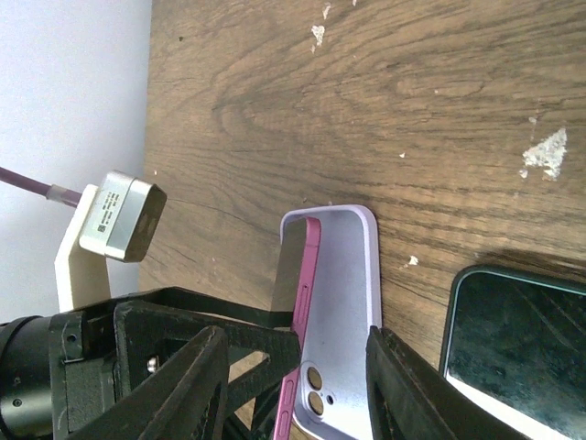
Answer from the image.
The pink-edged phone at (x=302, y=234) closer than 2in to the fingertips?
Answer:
nope
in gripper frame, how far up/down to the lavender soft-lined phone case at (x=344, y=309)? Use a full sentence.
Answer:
In gripper coordinates, the vertical correction needed to align with the lavender soft-lined phone case at (x=344, y=309) is 77mm down.
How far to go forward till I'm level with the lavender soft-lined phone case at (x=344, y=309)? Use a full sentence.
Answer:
The remaining forward travel before the fingers are even with the lavender soft-lined phone case at (x=344, y=309) is 112mm.
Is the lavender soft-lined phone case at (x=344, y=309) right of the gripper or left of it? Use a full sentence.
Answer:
In this image, the lavender soft-lined phone case at (x=344, y=309) sits on the gripper's right.
